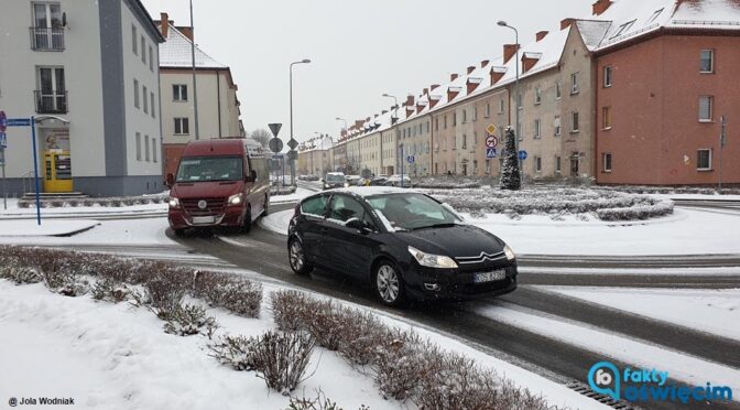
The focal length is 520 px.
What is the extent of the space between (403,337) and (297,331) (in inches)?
38.1

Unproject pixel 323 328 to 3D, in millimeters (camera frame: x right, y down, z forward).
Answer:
(-383, 1015, 4258)

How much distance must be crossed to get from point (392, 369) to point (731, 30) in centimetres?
3695

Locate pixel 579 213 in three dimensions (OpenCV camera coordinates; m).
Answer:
(6.30, 0.25, 15.62)

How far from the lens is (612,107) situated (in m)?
34.2

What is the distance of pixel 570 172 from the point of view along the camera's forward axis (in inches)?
1503

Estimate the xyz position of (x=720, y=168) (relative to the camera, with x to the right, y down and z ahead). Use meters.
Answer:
(20.48, -2.15, 30.36)

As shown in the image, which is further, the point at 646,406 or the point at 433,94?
the point at 433,94

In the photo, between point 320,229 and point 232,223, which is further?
point 232,223

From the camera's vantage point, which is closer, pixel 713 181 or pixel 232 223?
pixel 232 223

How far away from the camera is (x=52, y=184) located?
26344 millimetres

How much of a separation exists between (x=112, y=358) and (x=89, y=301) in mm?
1744

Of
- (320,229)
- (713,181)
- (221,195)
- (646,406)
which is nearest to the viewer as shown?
(646,406)

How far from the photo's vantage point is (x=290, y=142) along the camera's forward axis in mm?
31203

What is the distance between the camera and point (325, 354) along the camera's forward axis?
4.04 metres

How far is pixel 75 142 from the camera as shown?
26.2m

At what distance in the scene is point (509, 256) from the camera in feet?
21.2

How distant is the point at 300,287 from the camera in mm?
7645

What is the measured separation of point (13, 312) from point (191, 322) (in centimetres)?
200

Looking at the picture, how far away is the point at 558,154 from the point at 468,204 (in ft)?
86.3

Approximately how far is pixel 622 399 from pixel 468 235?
9.87 feet

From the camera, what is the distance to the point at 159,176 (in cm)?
3509

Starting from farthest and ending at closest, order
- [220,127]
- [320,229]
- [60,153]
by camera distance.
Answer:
[220,127], [60,153], [320,229]
